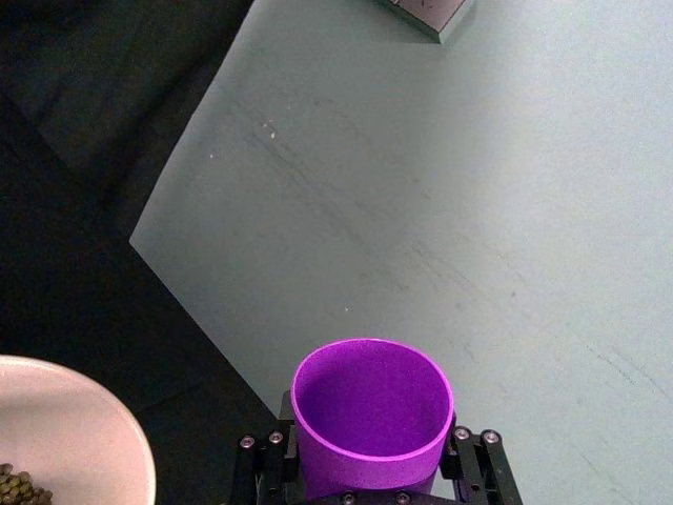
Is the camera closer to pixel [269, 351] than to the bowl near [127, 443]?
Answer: no
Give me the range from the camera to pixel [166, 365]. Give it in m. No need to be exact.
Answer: approximately 0.40 m
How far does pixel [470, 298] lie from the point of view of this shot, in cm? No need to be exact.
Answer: approximately 66 cm
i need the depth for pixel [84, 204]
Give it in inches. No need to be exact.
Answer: approximately 20 in
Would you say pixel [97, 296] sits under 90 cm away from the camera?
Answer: yes
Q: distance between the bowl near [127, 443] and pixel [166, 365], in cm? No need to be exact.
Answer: approximately 17 cm
